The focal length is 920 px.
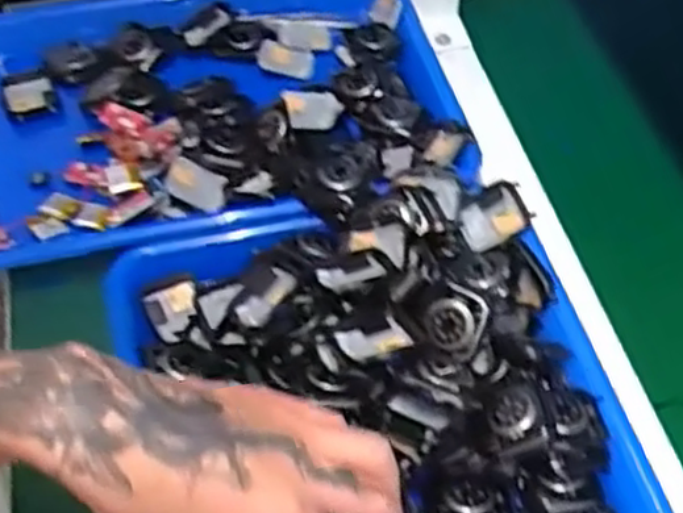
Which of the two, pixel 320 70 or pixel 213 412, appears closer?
pixel 213 412

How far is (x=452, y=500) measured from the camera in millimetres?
433

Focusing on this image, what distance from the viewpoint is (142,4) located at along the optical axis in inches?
27.82

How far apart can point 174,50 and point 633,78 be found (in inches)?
17.17

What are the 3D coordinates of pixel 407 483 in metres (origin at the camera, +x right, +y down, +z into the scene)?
(0.032, 0.110, 0.438)

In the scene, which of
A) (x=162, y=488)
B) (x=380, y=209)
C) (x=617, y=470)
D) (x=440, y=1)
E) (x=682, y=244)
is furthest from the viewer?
(x=682, y=244)

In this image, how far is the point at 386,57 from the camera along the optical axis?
2.240 ft

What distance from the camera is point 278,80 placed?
665 mm

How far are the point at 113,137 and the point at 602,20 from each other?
0.449 meters

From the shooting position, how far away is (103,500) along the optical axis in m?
0.346

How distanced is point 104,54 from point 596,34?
0.428 meters

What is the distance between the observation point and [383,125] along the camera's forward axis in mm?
617

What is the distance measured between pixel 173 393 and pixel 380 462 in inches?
3.56

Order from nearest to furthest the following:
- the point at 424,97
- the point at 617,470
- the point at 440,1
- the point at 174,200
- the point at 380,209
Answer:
the point at 617,470 < the point at 380,209 < the point at 174,200 < the point at 424,97 < the point at 440,1

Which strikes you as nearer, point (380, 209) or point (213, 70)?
point (380, 209)

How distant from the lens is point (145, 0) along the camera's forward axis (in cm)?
70.6

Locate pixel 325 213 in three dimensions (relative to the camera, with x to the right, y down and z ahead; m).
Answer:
(-0.009, -0.025, 0.546)

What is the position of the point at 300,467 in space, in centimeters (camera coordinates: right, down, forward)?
(-1.6, 8.3, 35.7)

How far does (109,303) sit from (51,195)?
0.340ft

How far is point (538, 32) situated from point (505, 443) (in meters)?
0.495

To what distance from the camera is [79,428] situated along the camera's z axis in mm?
343

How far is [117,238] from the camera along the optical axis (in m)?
0.546

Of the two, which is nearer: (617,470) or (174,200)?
(617,470)
